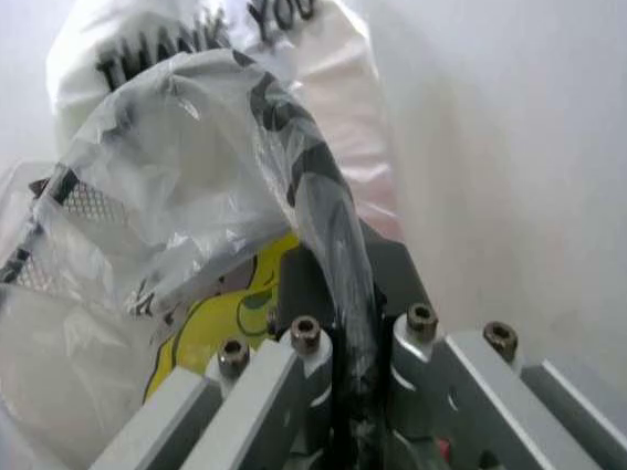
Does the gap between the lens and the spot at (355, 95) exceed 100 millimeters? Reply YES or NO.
YES
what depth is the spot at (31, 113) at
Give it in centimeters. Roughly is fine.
Depth: 43 centimeters.
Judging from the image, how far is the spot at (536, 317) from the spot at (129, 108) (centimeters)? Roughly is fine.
The distance is about 44 centimeters.
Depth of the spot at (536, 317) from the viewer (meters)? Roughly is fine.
It's about 0.42 meters away.
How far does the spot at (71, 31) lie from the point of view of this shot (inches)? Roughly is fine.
About 13 inches.
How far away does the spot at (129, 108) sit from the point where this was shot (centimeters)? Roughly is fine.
Looks like 16 centimeters.
